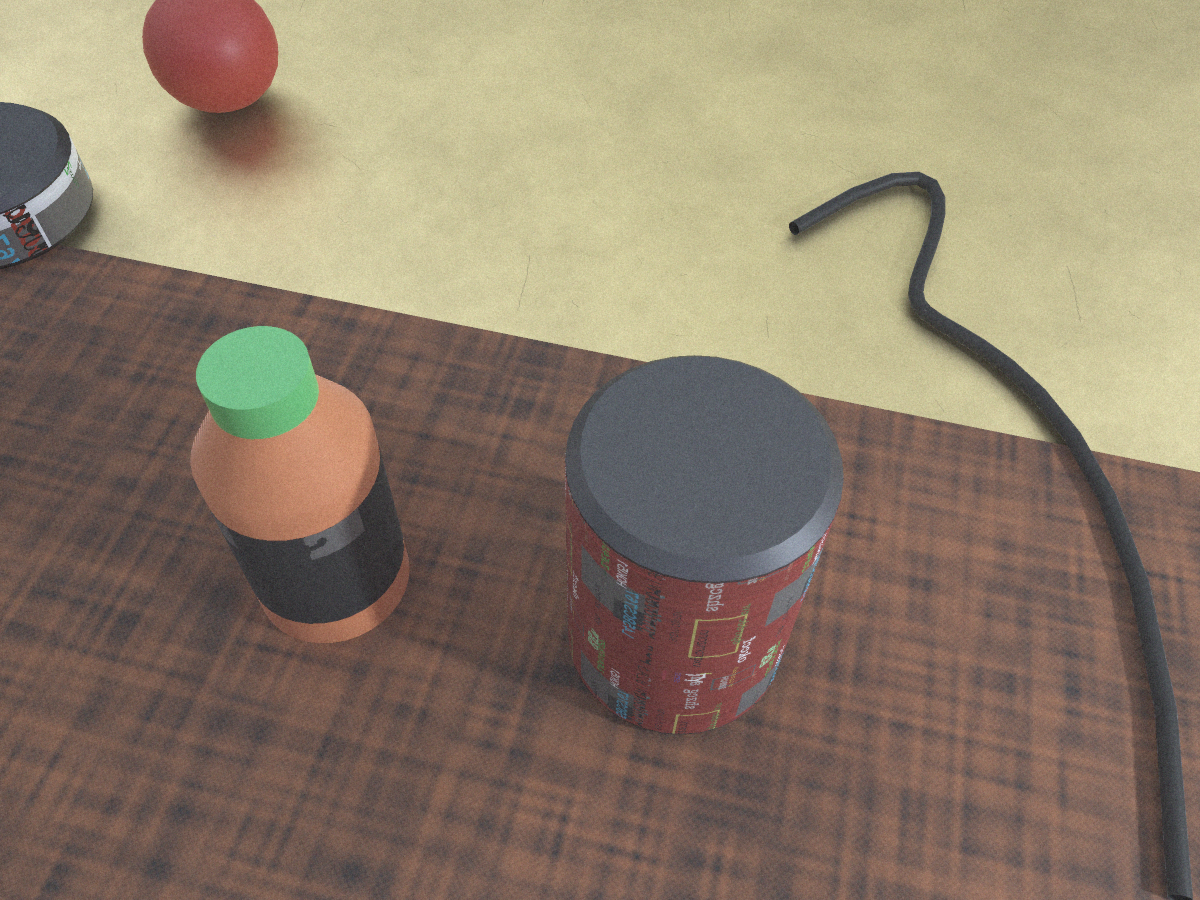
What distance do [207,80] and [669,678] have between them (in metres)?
0.381

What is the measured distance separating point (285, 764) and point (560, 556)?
0.117 meters

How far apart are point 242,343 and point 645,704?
0.526 ft

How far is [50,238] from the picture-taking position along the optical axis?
45.7 cm

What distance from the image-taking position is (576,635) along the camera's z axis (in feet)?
1.052

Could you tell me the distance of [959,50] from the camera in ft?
1.889

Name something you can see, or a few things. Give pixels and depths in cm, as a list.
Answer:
- can [692,536]: 25.0 cm

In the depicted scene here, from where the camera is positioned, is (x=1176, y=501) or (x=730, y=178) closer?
(x=1176, y=501)

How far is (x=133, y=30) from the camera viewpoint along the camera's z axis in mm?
573

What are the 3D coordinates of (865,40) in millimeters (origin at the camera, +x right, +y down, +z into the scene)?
(152, -235, 580)

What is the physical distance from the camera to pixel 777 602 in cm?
26.8

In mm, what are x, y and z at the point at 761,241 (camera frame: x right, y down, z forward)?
(76, -99, 478)

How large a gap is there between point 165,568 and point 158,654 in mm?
34

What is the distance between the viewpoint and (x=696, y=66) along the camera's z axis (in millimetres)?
562

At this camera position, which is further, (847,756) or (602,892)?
(847,756)

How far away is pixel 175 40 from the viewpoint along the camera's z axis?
483mm

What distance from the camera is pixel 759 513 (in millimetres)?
255

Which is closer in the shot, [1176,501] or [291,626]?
[291,626]
